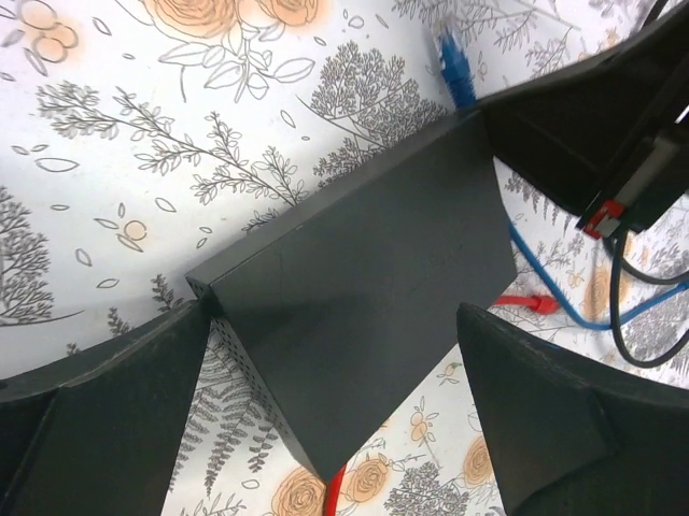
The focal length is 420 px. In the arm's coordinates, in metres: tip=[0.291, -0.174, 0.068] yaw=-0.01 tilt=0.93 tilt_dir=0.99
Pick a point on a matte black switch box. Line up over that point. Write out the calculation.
Matte black switch box: at (336, 300)
Going straight down, the gripper lands at: (315, 306)
Offset right in the image ≈ 0.010 m
Offset up in the image ≈ 0.001 m
Image right, in the arm's axes = (cos(yaw), sin(yaw)) = (cos(-0.01), sin(-0.01)) = (1.000, -0.010)
Image up, in the arm's axes = (-sin(yaw), cos(yaw)) = (0.010, 1.000)
Move = offset right × image right + offset up × image up = 0.010 × (1.000, -0.010) + 0.001 × (0.010, 1.000) = (0.010, 0.001) m
New position = tip + move = (0.291, -0.174) + (0.010, 0.001) = (0.301, -0.173) m
Distance to move = √(0.010² + 0.001²) = 0.010 m
Already lined up (within 0.02 m)? 0.010 < 0.02, so yes
